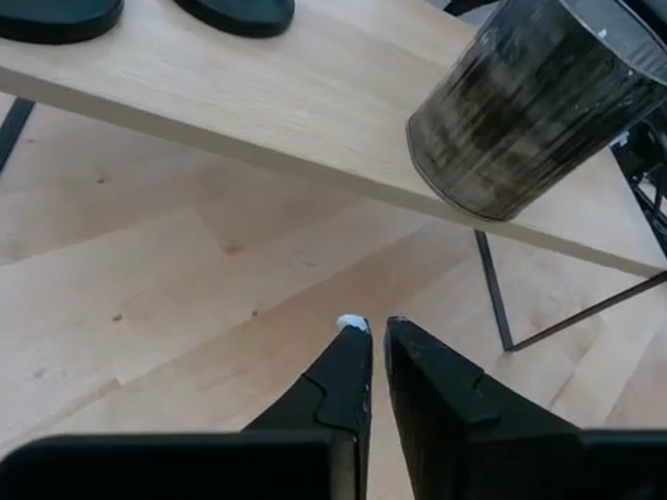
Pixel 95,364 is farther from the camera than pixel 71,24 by 0.082 m.
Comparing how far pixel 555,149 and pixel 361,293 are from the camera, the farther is pixel 361,293.
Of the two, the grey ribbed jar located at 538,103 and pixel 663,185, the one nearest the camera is the grey ribbed jar located at 538,103.
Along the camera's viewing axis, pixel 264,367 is 0.286 m out.
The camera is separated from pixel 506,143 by 0.189 m.
